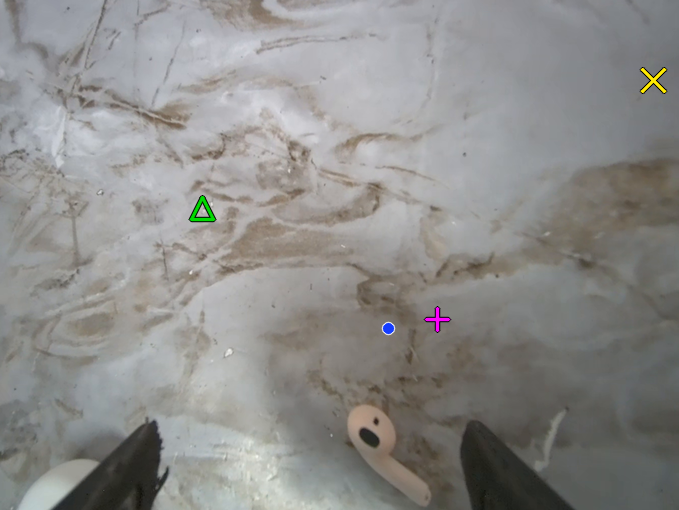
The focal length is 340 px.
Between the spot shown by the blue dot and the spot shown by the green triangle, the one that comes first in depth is the spot shown by the blue dot.
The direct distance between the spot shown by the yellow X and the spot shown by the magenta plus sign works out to 98 mm.
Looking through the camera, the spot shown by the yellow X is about 115 mm away.
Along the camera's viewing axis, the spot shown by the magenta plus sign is 119 mm out.
